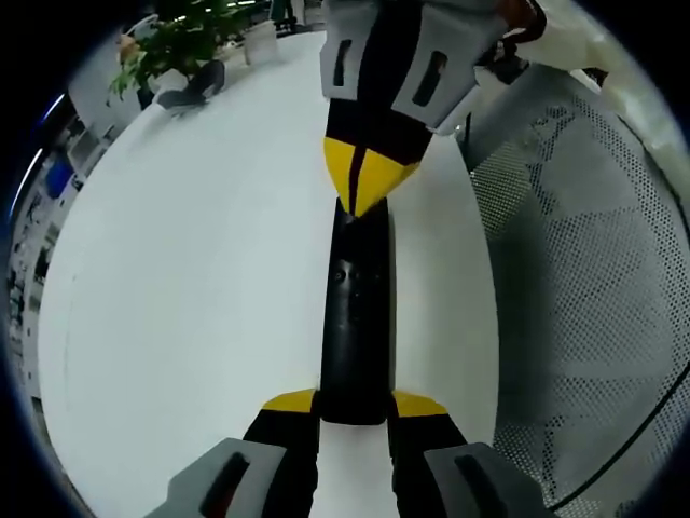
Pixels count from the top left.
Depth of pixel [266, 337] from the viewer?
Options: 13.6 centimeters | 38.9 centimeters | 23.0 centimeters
13.6 centimeters

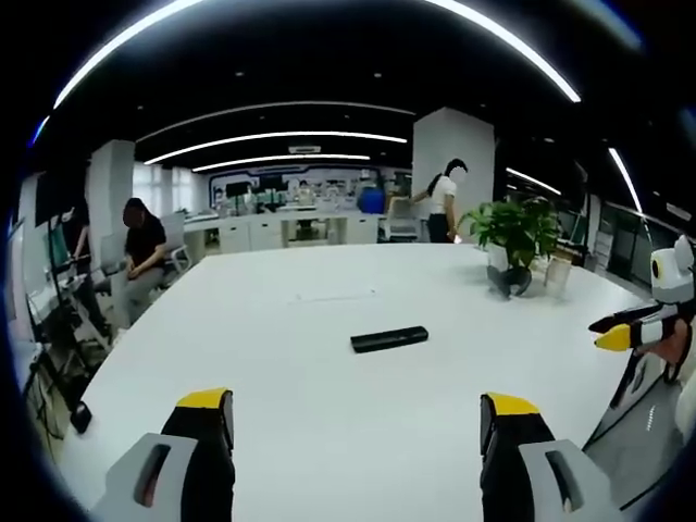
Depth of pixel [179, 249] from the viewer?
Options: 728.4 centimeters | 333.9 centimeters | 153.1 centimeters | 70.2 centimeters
153.1 centimeters

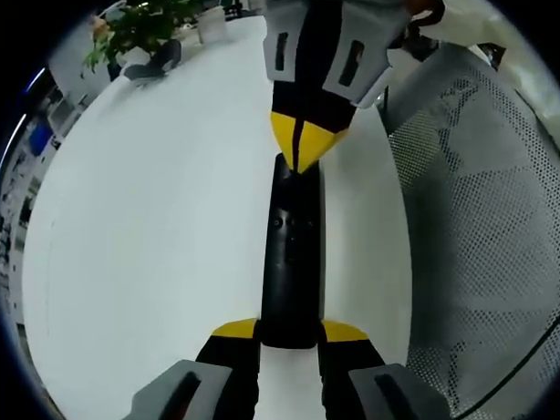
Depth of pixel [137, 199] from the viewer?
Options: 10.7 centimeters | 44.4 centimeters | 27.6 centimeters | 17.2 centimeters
17.2 centimeters

